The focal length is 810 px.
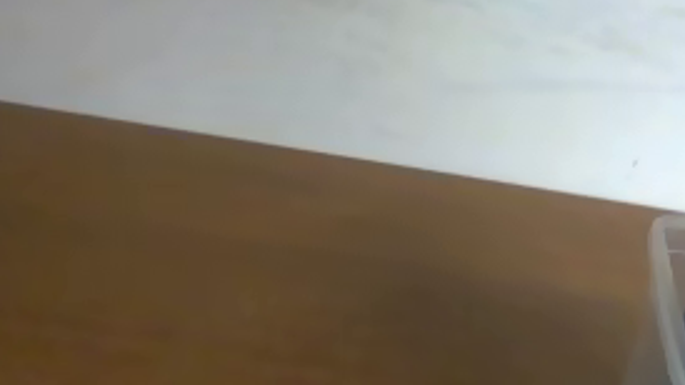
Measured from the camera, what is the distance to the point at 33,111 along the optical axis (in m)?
0.65

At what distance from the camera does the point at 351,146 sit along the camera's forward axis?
0.64 m

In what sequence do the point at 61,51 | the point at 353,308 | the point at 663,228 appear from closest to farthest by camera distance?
1. the point at 663,228
2. the point at 353,308
3. the point at 61,51

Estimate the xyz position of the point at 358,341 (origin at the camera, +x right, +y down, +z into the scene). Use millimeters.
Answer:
(9, 78, 418)

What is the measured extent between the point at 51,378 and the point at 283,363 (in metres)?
0.11

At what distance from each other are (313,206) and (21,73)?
274mm

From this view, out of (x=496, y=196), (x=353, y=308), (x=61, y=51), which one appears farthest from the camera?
(x=61, y=51)

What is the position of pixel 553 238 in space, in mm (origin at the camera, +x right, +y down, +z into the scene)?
(145, 32, 548)

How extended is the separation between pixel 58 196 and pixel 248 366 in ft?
0.69

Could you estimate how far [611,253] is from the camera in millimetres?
538

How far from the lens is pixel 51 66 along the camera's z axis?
0.66m

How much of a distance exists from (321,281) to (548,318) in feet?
0.44

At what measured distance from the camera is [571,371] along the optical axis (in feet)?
1.36

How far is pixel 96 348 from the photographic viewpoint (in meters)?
0.39

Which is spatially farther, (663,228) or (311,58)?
(311,58)

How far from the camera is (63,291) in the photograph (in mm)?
432

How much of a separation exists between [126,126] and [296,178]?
0.490ft

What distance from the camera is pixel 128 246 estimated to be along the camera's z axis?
18.99 inches

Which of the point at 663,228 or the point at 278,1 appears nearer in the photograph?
the point at 663,228

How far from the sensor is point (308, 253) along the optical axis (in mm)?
495

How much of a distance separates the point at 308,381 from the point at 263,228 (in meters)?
0.15

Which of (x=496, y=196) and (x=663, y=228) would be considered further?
(x=496, y=196)

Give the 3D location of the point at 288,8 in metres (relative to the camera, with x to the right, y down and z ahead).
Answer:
(-0.038, -0.132, 0.608)
